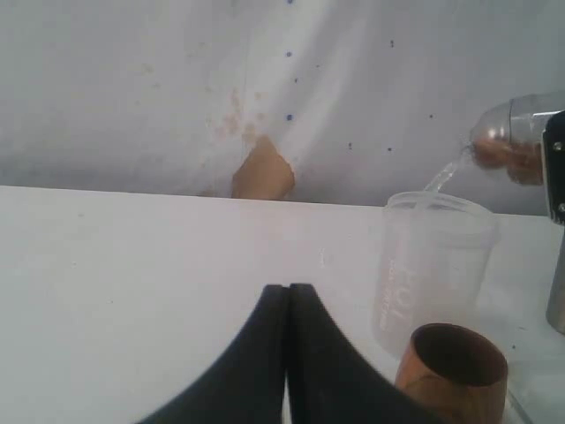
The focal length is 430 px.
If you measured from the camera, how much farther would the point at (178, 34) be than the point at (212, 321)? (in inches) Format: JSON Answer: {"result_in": 9.8}
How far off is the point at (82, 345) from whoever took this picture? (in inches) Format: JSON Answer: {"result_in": 15.6}
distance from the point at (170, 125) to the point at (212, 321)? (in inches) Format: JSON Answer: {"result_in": 16.2}
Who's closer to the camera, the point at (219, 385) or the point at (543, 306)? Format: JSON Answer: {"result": "point at (219, 385)"}
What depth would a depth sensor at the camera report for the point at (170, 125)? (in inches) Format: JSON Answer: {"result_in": 29.4}
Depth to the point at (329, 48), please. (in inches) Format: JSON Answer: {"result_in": 28.0}
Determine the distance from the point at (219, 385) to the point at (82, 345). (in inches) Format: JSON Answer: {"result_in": 15.1}
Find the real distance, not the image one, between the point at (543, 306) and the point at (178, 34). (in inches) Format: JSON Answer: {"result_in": 24.8}
